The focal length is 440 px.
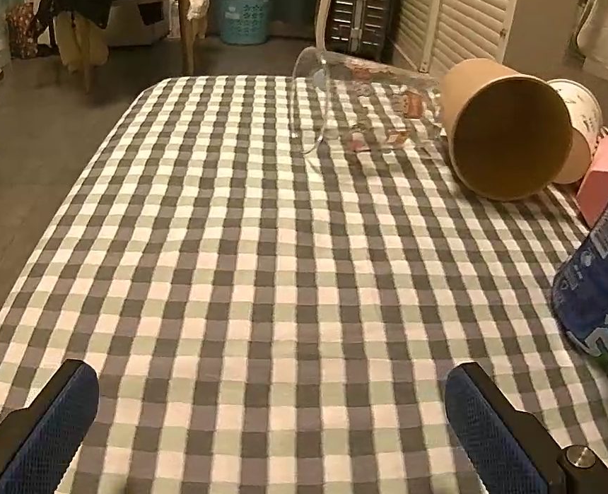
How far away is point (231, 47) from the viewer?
2164mm

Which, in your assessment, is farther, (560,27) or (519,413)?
(560,27)

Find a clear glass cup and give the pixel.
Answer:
(357,112)

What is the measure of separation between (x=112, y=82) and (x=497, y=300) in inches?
75.75

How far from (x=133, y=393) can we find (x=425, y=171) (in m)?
0.232

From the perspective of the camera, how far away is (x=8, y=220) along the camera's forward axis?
0.958 metres

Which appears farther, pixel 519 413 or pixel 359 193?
pixel 359 193

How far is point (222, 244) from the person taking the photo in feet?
0.695

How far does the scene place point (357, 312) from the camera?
187 mm

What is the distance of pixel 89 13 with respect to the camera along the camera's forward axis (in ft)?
4.130

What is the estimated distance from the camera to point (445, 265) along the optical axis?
217 millimetres

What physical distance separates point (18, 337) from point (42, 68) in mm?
2333

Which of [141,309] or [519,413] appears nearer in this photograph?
[519,413]

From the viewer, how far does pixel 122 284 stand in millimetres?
184

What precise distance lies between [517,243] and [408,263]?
3.10 inches

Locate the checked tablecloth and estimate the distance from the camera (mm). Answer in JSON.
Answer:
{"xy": [259, 268], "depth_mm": 201}

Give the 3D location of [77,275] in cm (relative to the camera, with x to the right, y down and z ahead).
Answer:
(-10.6, 1.4, 18.4)

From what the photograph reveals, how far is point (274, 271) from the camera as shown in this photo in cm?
20.2

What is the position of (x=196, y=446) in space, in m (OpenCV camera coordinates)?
(-0.035, 0.068, 0.134)
